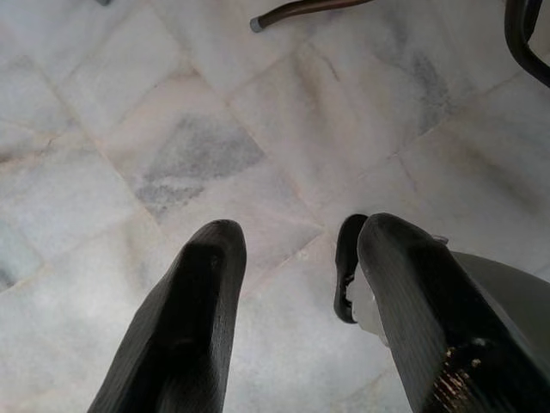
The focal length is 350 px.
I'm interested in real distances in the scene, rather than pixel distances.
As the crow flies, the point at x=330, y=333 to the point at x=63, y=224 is 56 centimeters.
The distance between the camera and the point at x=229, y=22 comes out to 68 centimeters.
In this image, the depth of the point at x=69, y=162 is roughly 68 centimeters.
